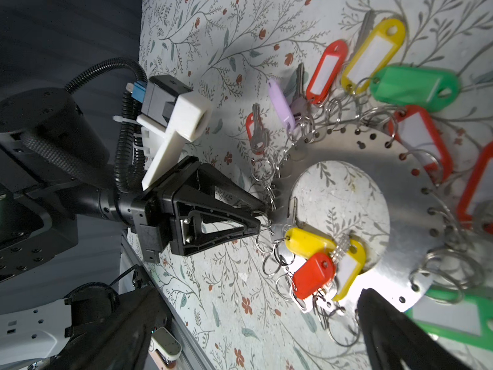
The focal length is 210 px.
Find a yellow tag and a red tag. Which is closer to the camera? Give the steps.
Yellow tag: at (383, 43), depth: about 14.5 cm
Red tag: at (327, 70), depth: about 17.2 cm
Depths: 14.5 < 17.2
Answer: yellow tag
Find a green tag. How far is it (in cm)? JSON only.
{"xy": [428, 88], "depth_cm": 12.6}
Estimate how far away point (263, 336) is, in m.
0.223
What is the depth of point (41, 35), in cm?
49.1
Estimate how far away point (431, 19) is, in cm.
12.9
